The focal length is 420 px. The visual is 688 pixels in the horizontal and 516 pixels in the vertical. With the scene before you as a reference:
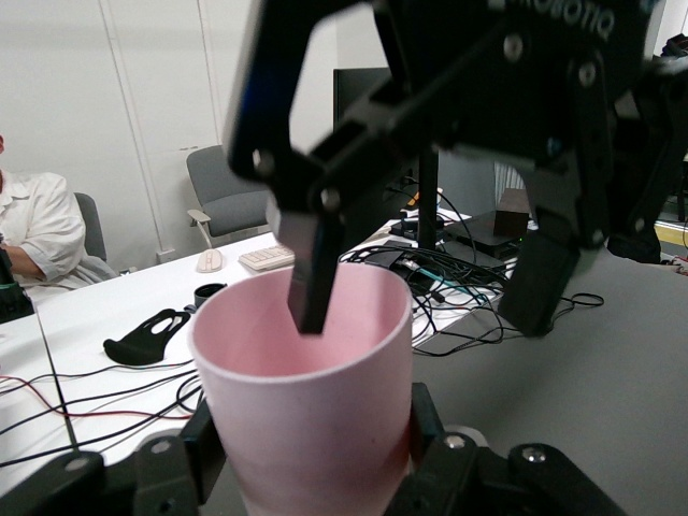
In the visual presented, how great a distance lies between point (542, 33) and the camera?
12.3 cm

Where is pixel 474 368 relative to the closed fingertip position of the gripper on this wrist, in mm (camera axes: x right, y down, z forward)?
(223, 114, 530)

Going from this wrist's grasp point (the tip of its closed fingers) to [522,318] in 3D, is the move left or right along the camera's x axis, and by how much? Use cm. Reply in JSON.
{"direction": "right", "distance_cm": 8.9}

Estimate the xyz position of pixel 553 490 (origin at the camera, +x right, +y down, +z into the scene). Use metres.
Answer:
(0.046, 0.051, 0.092)

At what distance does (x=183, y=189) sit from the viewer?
7.098 ft

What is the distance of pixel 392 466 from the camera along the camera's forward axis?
0.121 meters

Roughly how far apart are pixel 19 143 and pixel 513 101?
7.025 feet

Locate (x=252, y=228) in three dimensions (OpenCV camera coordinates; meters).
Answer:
(-0.508, -0.182, 2.223)

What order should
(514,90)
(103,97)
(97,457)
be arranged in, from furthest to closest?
1. (103,97)
2. (514,90)
3. (97,457)

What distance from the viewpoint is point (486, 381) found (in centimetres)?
66.3

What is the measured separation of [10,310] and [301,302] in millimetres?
1045

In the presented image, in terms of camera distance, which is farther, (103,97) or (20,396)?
(103,97)

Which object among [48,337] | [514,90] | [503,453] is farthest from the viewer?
[48,337]

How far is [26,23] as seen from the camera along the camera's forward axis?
62.67 inches

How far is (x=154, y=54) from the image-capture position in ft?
6.185

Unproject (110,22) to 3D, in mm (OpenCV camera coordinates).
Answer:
(-1003, -1017, 1745)

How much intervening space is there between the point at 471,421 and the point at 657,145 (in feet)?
1.671

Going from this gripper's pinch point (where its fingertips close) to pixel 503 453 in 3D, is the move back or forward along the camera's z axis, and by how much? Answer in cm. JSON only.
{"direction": "forward", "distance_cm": 37.6}

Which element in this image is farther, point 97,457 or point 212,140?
point 212,140

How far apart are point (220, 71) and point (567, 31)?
227.1 centimetres

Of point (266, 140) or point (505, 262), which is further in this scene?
point (505, 262)

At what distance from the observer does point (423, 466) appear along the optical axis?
99 millimetres

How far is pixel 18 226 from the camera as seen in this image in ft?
3.857

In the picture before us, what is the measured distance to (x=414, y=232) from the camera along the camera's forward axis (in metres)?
1.074

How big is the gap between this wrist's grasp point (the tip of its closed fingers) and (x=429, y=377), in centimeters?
54.5

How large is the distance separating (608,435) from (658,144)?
54.0 cm

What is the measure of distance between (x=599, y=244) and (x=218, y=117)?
7.426 feet
